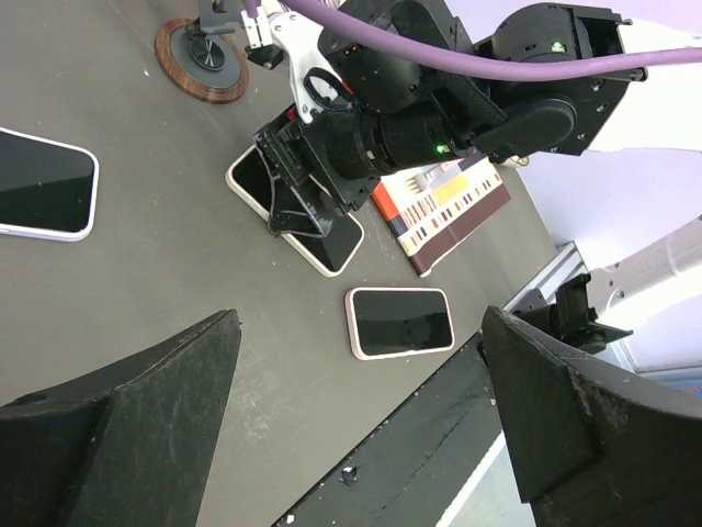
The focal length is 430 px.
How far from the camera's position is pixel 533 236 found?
0.753m

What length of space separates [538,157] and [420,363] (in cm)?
52.8

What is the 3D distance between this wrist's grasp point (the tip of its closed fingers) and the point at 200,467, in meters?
0.066

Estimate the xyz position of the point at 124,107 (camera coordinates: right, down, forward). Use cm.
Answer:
(-20.2, -13.6, 36.9)

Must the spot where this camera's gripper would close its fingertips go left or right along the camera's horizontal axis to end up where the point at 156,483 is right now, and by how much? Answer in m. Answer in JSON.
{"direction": "left", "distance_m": 0.043}

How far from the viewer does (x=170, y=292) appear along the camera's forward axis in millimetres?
347

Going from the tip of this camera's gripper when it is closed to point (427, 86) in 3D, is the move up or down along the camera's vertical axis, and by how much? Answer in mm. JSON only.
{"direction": "up", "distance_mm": 124}

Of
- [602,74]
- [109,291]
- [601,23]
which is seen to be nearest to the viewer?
[602,74]

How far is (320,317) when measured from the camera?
1.408 ft

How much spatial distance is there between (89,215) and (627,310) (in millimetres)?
525

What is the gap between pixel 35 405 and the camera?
2.61 inches

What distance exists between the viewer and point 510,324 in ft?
0.402

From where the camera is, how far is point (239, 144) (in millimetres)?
431

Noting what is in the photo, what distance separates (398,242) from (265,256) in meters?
0.184

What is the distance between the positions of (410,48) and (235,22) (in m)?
0.253

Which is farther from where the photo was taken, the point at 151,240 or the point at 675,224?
the point at 675,224

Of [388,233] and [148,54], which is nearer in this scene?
[148,54]

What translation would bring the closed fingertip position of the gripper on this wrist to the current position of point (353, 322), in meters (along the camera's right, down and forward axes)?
(-0.004, 0.040, 0.291)

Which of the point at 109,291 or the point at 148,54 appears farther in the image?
the point at 148,54

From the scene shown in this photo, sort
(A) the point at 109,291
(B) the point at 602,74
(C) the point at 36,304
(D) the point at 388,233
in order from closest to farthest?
(B) the point at 602,74 < (C) the point at 36,304 < (A) the point at 109,291 < (D) the point at 388,233

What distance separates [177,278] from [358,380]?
7.89 inches

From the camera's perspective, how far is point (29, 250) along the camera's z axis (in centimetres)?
29.6

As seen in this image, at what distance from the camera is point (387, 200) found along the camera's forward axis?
0.527 metres

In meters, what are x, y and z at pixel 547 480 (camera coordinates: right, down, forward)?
(0.044, 0.049, 0.097)

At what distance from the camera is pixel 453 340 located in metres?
0.525

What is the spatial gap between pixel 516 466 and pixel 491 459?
1.473ft

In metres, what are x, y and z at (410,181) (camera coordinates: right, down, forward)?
(0.072, -0.110, 0.573)
